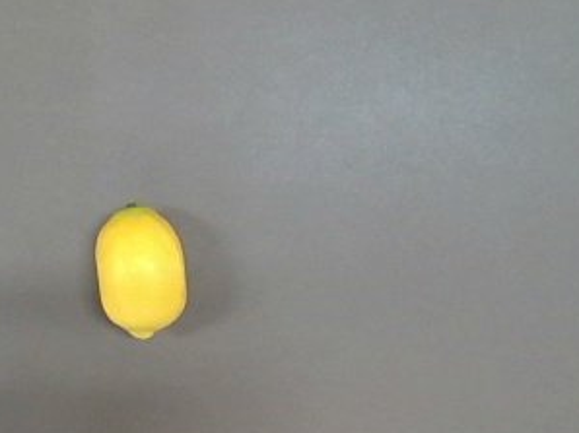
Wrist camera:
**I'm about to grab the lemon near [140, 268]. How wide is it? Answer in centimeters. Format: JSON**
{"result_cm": 6.2}

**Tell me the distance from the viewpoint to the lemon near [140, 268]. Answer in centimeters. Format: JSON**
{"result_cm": 50.1}

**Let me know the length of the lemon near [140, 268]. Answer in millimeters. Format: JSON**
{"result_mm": 92}

